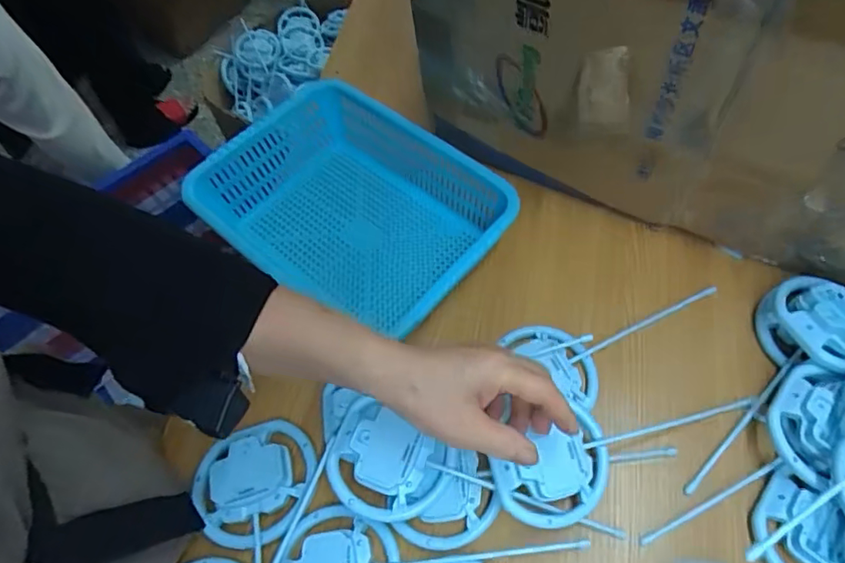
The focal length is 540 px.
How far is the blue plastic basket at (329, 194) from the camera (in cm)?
56.6
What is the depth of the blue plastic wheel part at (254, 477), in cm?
45.7
